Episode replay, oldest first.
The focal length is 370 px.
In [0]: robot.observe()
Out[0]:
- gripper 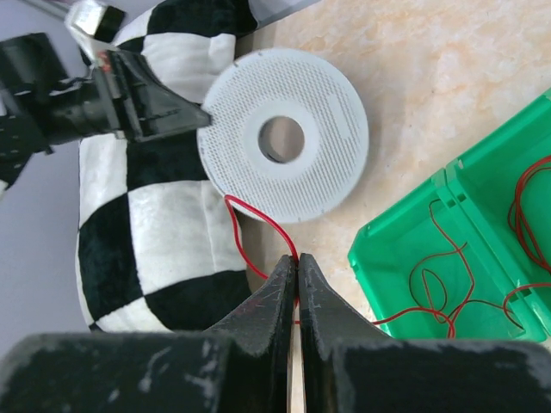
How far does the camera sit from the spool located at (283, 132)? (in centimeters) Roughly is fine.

About 48 cm

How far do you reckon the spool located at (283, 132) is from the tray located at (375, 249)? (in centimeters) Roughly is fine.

About 19 cm

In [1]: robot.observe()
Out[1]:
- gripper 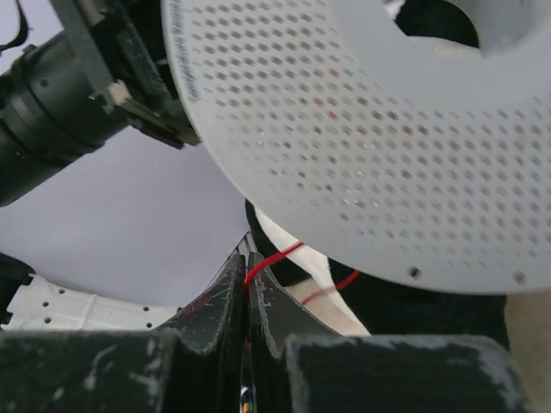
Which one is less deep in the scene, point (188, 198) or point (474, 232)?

Point (474, 232)

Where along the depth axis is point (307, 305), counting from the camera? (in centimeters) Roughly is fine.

About 52 cm

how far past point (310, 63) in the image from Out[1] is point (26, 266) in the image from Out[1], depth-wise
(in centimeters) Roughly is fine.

About 32 cm

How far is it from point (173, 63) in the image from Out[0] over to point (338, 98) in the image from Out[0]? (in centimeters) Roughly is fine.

About 33 cm

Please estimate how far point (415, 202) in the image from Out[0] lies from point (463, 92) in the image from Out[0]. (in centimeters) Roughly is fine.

About 14 cm

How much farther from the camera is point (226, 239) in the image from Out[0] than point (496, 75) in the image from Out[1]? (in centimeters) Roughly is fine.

41 cm

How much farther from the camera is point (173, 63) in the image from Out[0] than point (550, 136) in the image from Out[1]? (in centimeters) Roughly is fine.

51 cm

